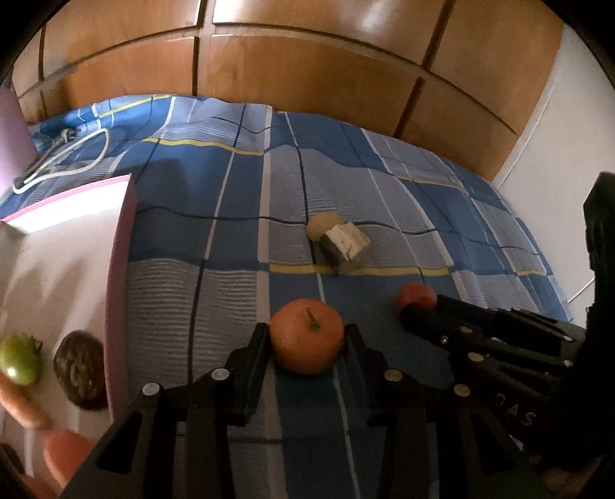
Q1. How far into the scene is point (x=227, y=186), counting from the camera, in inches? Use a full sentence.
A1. The depth of point (x=227, y=186) is 7.9 inches.

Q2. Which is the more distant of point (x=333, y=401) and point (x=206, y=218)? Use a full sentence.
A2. As for point (x=333, y=401) and point (x=206, y=218), the farther away is point (x=206, y=218).

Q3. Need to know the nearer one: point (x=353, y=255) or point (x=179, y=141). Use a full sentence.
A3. In this photo, of point (x=353, y=255) and point (x=179, y=141), the one closer to the camera is point (x=353, y=255).

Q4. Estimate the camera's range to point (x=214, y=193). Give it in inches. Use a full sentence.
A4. From the lens, point (x=214, y=193) is about 7.6 inches away.

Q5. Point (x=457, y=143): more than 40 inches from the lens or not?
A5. nope

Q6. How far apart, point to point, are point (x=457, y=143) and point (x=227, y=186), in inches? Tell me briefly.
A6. Straight-line distance, point (x=457, y=143) to point (x=227, y=186): 20.5 inches.

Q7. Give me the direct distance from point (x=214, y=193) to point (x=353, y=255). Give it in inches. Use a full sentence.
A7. A straight line from point (x=214, y=193) to point (x=353, y=255) would be 5.2 inches long.

